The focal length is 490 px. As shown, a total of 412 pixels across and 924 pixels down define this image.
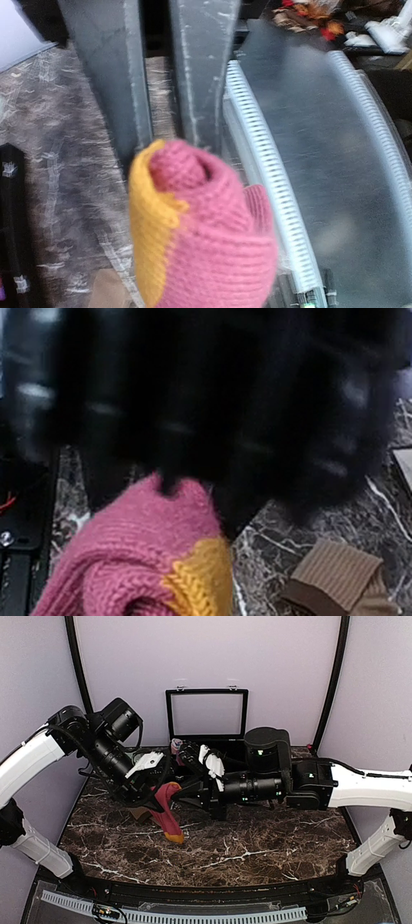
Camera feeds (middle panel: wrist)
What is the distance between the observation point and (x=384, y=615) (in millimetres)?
477

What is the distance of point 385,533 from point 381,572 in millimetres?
60

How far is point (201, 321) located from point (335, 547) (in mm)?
513

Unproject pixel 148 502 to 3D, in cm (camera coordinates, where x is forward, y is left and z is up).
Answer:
(9.6, 1.1, -0.8)

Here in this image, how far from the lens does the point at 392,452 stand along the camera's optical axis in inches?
25.15

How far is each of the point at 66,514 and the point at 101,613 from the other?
452mm

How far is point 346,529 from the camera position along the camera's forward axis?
0.555 metres

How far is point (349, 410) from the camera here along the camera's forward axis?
0.121 ft

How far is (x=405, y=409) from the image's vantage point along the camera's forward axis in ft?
2.411

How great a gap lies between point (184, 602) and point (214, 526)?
0.020 metres

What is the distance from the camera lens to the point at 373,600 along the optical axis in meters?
0.487

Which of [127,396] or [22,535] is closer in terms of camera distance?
[127,396]

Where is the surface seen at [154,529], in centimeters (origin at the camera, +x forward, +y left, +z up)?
(8.8, 0.9, -1.2)

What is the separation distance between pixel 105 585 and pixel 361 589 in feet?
1.498

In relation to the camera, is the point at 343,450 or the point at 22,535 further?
the point at 22,535

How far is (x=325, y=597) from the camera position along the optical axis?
0.479 m

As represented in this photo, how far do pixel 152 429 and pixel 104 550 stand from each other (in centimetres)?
5.0

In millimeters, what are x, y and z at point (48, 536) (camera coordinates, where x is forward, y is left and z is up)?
(489, 162, -80)

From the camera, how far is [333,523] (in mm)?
559

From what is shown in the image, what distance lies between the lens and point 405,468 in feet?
2.035

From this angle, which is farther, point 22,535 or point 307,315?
point 22,535
